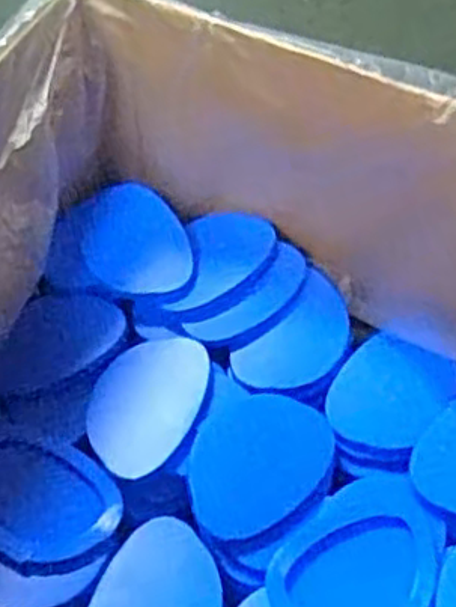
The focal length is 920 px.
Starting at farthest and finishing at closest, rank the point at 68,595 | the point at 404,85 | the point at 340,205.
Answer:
the point at 340,205, the point at 68,595, the point at 404,85

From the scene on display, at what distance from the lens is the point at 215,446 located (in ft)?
1.869

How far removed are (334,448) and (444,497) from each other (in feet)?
0.220

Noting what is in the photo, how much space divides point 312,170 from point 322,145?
29mm

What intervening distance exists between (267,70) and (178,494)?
0.254 meters

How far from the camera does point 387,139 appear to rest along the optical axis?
514mm

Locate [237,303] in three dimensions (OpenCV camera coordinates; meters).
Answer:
(0.005, -0.001, 0.612)

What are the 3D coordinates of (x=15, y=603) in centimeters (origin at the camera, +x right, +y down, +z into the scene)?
(-11.7, 16.2, 52.5)

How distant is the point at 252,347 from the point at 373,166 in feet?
0.479

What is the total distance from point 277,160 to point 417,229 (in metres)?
0.098

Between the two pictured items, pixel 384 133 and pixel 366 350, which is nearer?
pixel 384 133

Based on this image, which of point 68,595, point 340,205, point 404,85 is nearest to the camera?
point 404,85

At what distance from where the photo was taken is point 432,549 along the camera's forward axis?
54.6cm

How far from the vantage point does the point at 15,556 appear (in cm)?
53.1

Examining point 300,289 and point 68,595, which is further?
point 300,289

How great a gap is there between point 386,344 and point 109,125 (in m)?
0.235

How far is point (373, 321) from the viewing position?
624mm

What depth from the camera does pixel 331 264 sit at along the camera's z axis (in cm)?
62.4

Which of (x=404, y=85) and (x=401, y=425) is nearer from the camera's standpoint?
(x=404, y=85)

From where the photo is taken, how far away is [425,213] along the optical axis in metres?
0.542

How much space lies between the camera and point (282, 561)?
1.775 ft

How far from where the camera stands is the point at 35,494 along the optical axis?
54.5 cm

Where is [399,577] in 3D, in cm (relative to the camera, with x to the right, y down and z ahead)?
(9.2, 14.6, 53.7)
